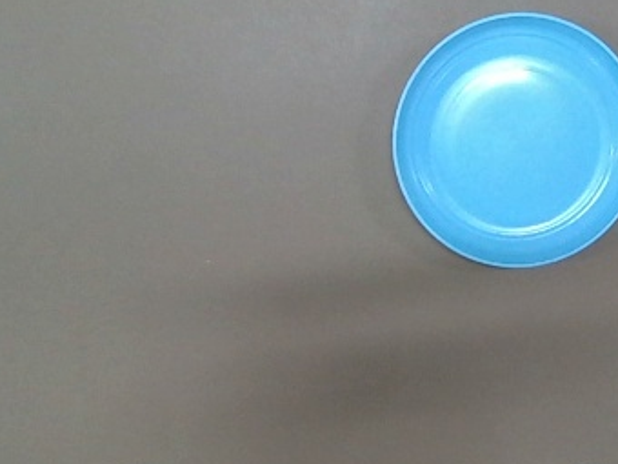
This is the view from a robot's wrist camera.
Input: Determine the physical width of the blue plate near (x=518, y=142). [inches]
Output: It measures about 7.8 inches.
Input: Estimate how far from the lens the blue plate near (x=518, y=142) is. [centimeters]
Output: About 56.4 centimeters from the camera.
